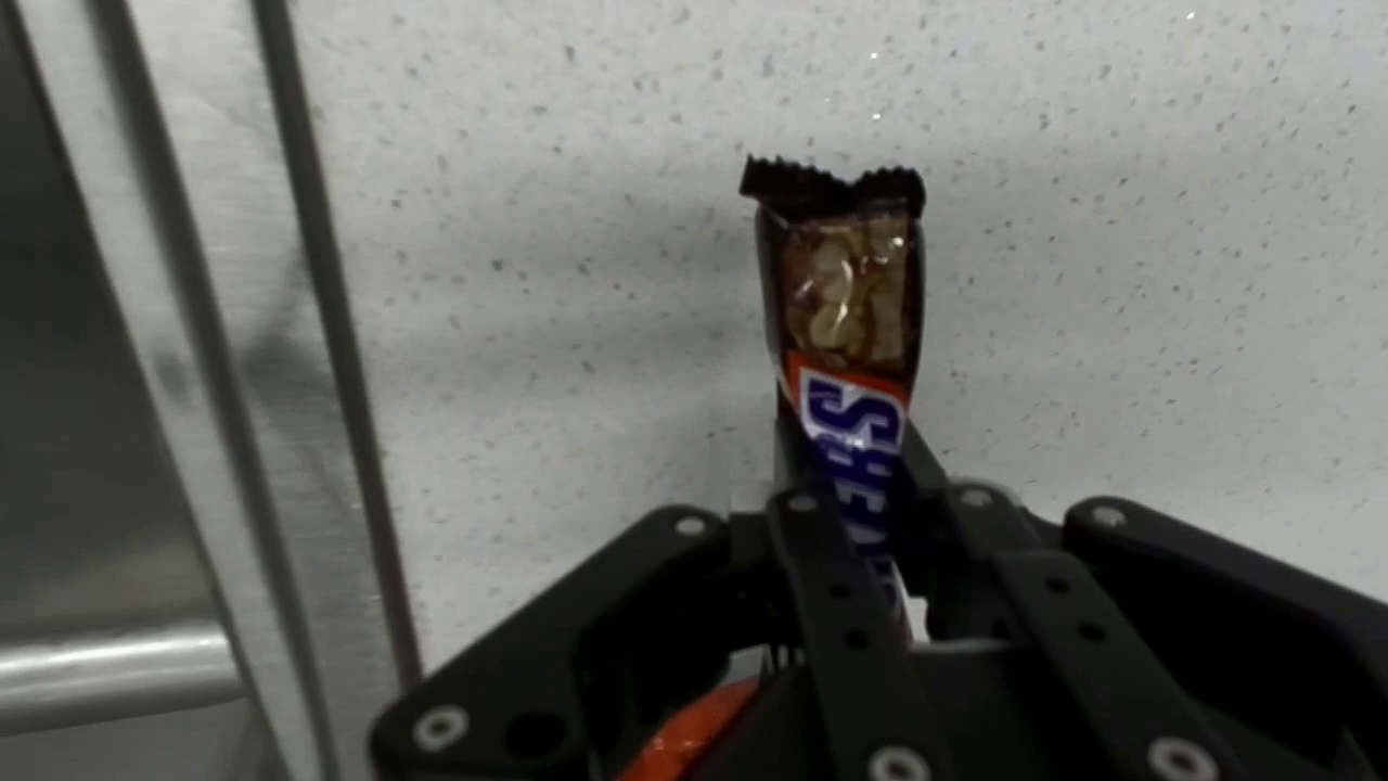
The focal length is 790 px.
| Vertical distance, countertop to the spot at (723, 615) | 11.1cm |
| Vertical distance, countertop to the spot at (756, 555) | 10.8cm |
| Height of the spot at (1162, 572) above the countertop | 12.9cm |
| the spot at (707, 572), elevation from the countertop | 11.0cm |
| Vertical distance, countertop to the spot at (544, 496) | 0.0cm |
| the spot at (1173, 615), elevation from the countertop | 13.2cm |
